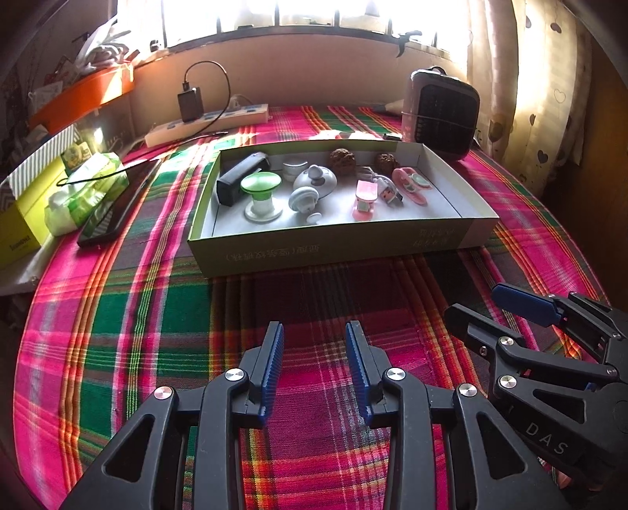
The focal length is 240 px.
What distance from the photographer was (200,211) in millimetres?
154

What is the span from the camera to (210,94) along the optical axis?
43.1cm

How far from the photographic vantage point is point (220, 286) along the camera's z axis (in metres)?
0.15

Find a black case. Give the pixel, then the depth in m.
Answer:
[239, 176], 0.197 m

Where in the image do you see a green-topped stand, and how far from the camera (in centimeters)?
(260,192), 17.2 centimeters

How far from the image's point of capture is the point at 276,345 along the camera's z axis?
102 millimetres

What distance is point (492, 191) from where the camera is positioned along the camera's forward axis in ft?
0.86

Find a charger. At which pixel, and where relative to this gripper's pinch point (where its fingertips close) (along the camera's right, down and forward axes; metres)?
[191, 104], offset (-0.229, -0.338, 0.205)

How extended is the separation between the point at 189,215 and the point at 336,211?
0.450 feet

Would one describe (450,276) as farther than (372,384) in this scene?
Yes

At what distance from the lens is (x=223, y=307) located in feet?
0.48

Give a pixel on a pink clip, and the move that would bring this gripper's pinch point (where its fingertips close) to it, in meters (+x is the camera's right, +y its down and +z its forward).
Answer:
(365, 195), offset (0.040, -0.089, 0.049)

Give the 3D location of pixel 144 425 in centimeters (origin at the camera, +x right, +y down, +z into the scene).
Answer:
(-5.3, 5.0, 5.0)

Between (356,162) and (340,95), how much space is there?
38.3 cm

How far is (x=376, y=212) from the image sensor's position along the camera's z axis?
206mm

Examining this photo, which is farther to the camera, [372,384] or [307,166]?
[307,166]

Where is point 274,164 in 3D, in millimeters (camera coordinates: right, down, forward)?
(-42, -110, 243)

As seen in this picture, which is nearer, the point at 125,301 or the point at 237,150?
the point at 125,301

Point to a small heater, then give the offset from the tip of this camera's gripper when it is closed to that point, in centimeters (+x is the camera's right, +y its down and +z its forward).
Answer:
(443,112), offset (17.8, -24.5, 11.5)

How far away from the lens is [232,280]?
158 millimetres

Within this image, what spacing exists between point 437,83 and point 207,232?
0.33m

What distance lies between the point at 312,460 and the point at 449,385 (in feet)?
0.28

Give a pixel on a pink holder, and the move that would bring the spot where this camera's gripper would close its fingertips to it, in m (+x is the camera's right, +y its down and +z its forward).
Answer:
(412, 184), offset (0.097, -0.115, 0.083)
